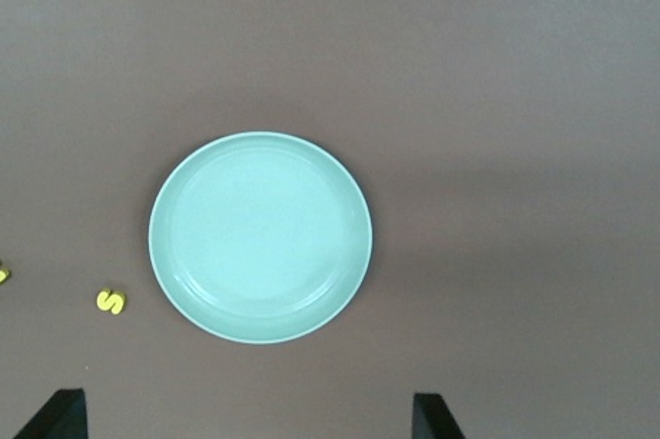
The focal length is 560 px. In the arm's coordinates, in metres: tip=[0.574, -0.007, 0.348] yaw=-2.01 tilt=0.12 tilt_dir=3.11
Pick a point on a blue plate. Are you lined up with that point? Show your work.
Blue plate: pixel (261, 236)
Where the gripper would land: (257, 186)
Error right in the image: about 0.002 m
Error up in the image: about -0.048 m
Image right, in the arm's axes = (cos(yaw), sin(yaw)) = (cos(-2.01), sin(-2.01)) = (-0.425, -0.905)
Image up, in the arm's axes = (-sin(yaw), cos(yaw)) = (0.905, -0.425)
Move = error right * image right + error up * image up = 0.002 * (-0.425, -0.905) + (-0.048) * (0.905, -0.425) = (-0.044, 0.019) m
New position = tip + move = (0.574, -0.007) + (-0.044, 0.019) = (0.530, 0.012) m
Distance to move = sqrt((-0.044)^2 + 0.019^2) = 0.048 m
Lined up (within 0.02 m)? 0.048 >= 0.02, so no
